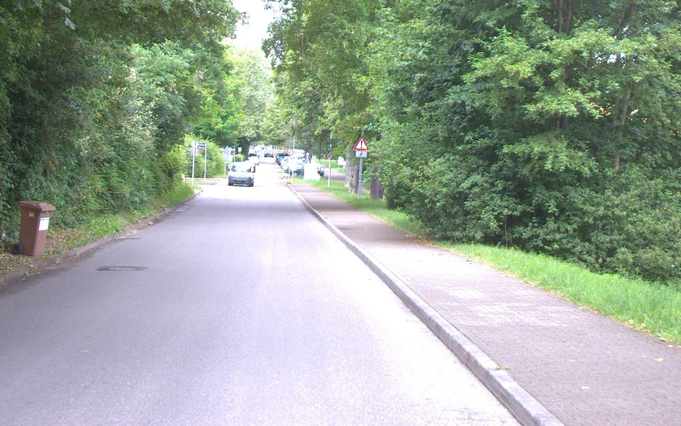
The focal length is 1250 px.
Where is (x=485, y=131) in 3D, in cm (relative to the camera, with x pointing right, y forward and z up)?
(326, 2815, 181)

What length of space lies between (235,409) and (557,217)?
20.5 m

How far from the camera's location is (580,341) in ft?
38.5

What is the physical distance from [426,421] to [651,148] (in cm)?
2449

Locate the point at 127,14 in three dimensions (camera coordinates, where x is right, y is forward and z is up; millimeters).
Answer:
(-3233, 19005, 2985)

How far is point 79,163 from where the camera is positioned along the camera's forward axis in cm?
2494

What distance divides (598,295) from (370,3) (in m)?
33.0

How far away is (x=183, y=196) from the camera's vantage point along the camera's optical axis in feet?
169

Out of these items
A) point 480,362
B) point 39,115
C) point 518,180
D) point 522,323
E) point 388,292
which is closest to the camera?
point 480,362

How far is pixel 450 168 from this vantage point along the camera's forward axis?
2807 cm

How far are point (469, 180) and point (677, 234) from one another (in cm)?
469

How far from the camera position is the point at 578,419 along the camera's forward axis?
7765 mm

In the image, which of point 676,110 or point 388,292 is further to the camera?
point 676,110

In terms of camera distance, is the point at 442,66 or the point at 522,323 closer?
the point at 522,323

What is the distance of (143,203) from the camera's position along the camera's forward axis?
39.7 meters

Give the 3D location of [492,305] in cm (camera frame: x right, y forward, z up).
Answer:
(182, 1506, -111)

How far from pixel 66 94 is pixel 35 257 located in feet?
10.9

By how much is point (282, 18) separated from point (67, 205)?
22685 mm

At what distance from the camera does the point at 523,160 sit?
1082 inches

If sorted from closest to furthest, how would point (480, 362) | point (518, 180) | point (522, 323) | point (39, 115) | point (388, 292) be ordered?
point (480, 362) → point (522, 323) → point (388, 292) → point (39, 115) → point (518, 180)

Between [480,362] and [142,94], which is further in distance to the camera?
[142,94]

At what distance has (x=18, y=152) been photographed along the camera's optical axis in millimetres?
20931

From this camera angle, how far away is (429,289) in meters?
17.1
